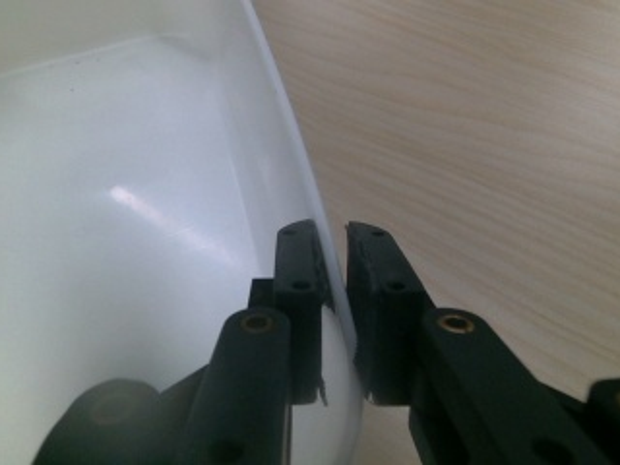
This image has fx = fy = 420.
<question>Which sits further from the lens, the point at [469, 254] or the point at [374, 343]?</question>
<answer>the point at [469, 254]</answer>
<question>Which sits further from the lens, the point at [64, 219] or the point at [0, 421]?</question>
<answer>the point at [64, 219]</answer>
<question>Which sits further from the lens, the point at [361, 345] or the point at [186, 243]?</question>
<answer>the point at [186, 243]</answer>
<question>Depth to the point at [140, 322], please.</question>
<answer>about 7.4 inches</answer>
